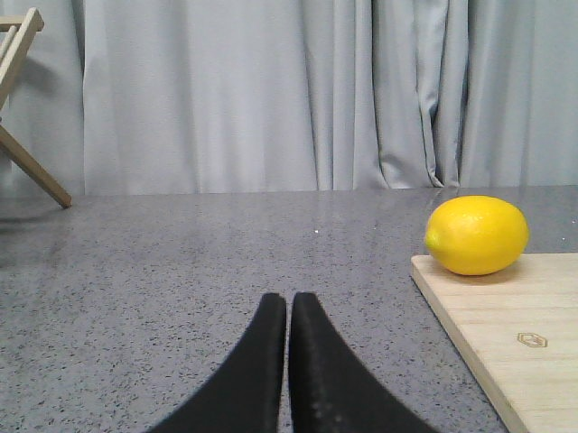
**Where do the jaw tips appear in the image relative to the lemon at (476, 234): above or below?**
below

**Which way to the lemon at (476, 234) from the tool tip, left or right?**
right

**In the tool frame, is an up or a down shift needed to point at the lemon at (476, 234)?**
down

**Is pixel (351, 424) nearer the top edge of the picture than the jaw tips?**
no

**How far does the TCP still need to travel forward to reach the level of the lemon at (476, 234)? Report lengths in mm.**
212 mm

